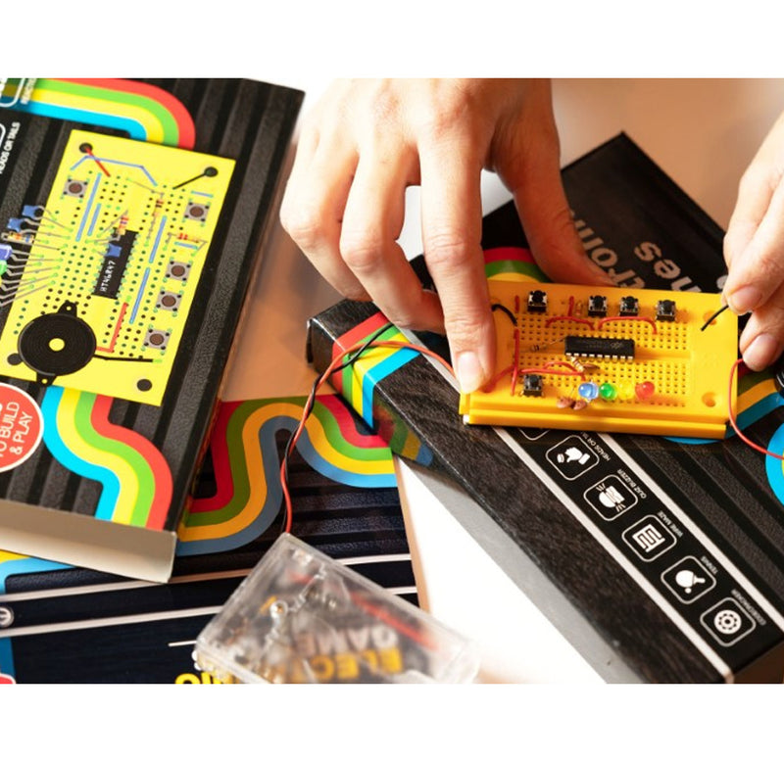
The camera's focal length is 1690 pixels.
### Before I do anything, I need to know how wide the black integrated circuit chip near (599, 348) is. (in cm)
0.6 centimeters

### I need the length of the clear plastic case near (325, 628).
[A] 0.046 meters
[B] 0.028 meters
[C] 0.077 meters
C

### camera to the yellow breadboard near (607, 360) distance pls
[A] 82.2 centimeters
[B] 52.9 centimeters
B

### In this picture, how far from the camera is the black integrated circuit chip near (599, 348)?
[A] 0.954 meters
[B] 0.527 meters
B

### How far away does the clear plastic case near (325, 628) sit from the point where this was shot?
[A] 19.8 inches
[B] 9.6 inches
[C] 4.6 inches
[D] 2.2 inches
A

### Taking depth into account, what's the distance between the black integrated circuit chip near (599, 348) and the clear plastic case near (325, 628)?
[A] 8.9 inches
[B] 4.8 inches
B

